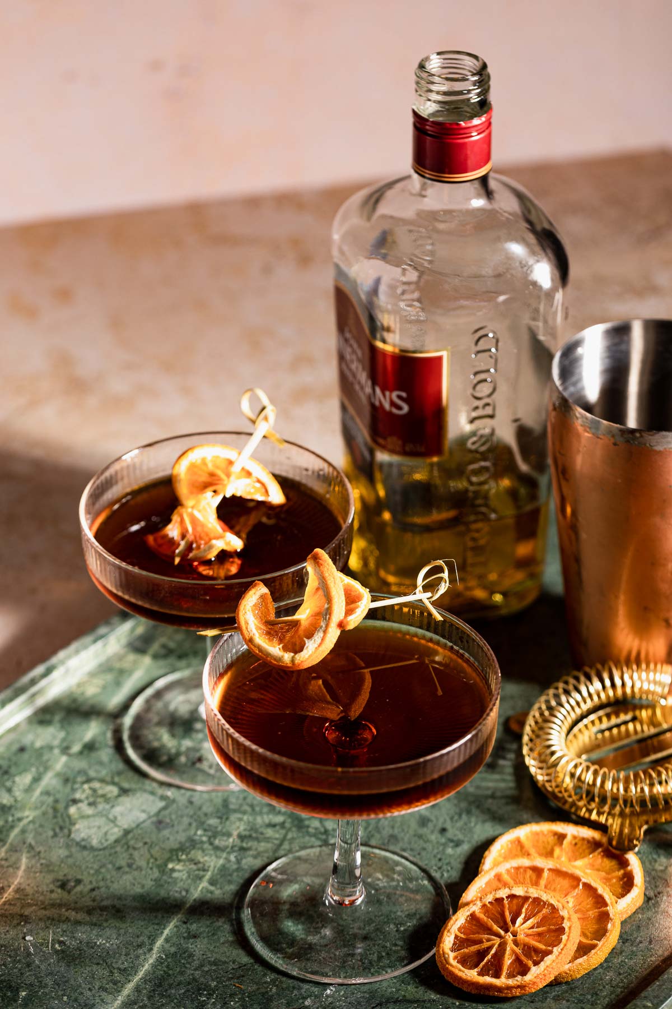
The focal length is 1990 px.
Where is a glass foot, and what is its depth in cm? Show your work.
Position in the image: (351, 927)
Endpoints: (243, 919), (448, 915)
Size in the image = √((448 − 243)² + (919 − 915)²) = 205 px
Physical size ≈ 7.7 cm
Distance = focal length × physical size ÷ size in the image = 1990 × 7.7 ÷ 205 = 74.7 cm
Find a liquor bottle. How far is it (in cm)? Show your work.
Position in the image: (446, 354)
Endpoints: (442, 55), (451, 609)
Size in the image = √((451 − 442)² + (609 − 55)²) = 554 px
Physical size ≈ 23.2 cm
Distance = focal length × physical size ÷ size in the image = 1990 × 23.2 ÷ 554 = 83.3 cm
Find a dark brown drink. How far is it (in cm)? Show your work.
Position in the image: (355, 723)
Endpoints: (210, 741), (486, 707)
Size in the image = √((486 − 210)² + (741 − 707)²) = 278 px
Physical size ≈ 9.8 cm
Distance = focal length × physical size ÷ size in the image = 1990 × 9.8 ÷ 278 = 70.2 cm
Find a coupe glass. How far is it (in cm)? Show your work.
Position in the image: (351, 879)
Endpoints: (318, 979), (406, 603)
Size in the image = √((406 − 318)² + (979 − 603)²) = 386 px
Physical size ≈ 14.2 cm
Distance = focal length × physical size ÷ size in the image = 1990 × 14.2 ÷ 386 = 73.2 cm
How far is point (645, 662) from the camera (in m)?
0.833
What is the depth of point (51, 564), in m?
0.998
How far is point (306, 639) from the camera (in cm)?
70.5
